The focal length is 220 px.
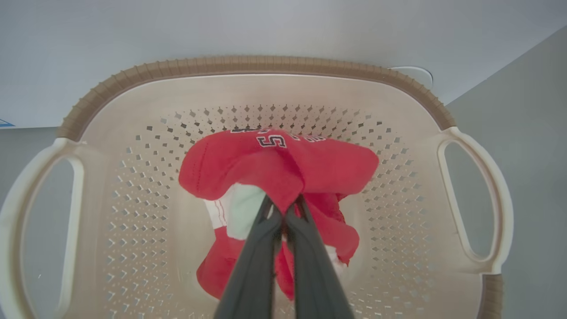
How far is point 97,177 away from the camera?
16.7 cm

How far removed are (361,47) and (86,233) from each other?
0.251 m

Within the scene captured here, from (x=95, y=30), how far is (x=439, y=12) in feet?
0.706

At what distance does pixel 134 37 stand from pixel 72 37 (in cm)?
3.6

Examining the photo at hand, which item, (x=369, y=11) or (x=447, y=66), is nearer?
(x=369, y=11)

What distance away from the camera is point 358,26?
0.465 feet

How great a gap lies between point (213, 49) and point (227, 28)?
0.022m

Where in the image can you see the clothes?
(284, 164)

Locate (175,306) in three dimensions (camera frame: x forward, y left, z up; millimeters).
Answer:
(213, 110, -153)

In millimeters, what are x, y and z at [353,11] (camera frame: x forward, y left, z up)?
(130, -43, 89)

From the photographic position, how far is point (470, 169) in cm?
36.0

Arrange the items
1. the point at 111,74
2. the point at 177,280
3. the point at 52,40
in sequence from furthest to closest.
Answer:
the point at 177,280, the point at 111,74, the point at 52,40

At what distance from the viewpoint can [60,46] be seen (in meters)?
0.129

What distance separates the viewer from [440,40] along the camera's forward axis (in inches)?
6.26

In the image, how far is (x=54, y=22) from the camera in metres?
0.113

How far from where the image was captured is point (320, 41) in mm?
152

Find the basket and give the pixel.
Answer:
[248,64]

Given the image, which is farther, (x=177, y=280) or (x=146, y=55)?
(x=177, y=280)

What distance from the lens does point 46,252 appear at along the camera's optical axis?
22.8cm
